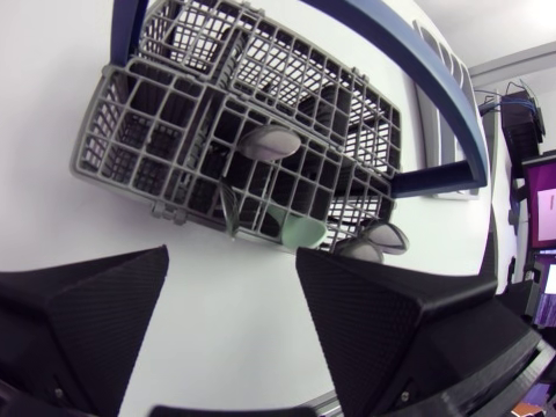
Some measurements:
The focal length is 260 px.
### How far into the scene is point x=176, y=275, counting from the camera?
About 23.7 cm.

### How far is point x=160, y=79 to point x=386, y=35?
About 11.7 cm.

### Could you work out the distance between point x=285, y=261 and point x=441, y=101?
About 24.2 cm.

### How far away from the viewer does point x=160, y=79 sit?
About 12.2 cm.

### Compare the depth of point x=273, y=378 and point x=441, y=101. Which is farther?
Point x=273, y=378.

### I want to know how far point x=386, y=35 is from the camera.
About 6.1 cm.

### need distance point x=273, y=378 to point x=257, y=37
About 36.6 cm.

